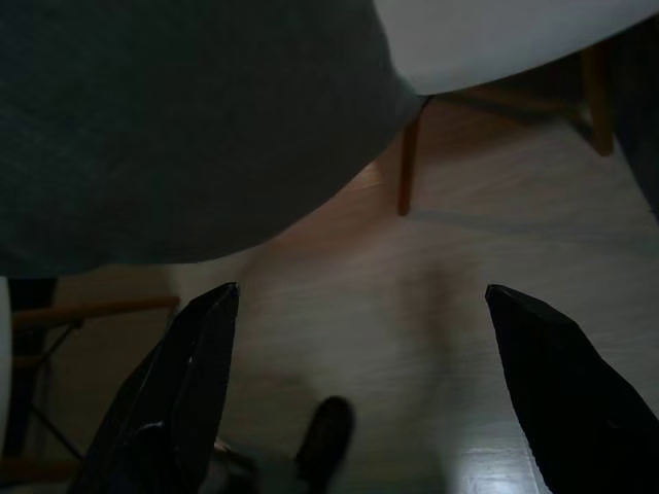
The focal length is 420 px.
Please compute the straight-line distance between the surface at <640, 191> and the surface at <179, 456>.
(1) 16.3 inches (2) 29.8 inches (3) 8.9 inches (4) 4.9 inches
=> (2) 29.8 inches
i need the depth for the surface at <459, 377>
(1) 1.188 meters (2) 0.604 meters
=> (2) 0.604 meters
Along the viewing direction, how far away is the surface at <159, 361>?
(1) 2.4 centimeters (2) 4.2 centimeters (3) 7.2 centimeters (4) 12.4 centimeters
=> (3) 7.2 centimeters
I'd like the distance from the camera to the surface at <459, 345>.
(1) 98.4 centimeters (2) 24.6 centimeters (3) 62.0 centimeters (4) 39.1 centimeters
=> (3) 62.0 centimeters
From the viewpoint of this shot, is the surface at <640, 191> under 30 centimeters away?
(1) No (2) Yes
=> (1) No
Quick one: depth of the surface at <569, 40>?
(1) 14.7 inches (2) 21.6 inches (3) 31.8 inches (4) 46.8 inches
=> (1) 14.7 inches
